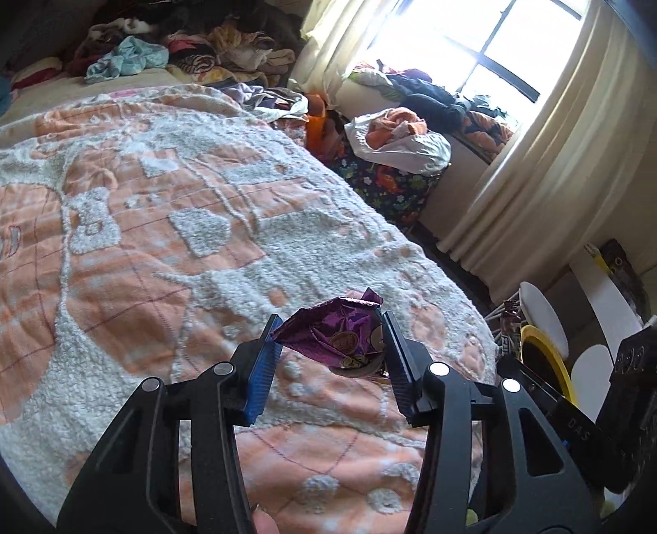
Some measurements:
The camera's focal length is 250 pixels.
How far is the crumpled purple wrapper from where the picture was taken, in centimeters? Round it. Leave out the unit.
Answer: 11
